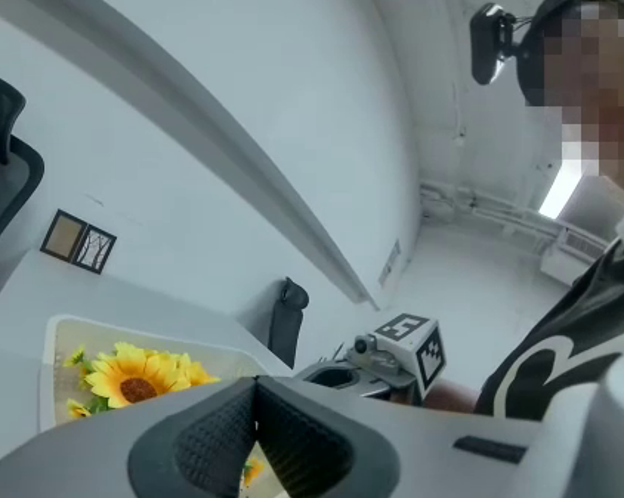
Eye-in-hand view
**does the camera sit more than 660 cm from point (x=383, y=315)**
no

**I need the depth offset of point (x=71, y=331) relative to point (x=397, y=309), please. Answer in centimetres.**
-291.1 cm

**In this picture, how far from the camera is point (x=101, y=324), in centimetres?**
17.2 cm

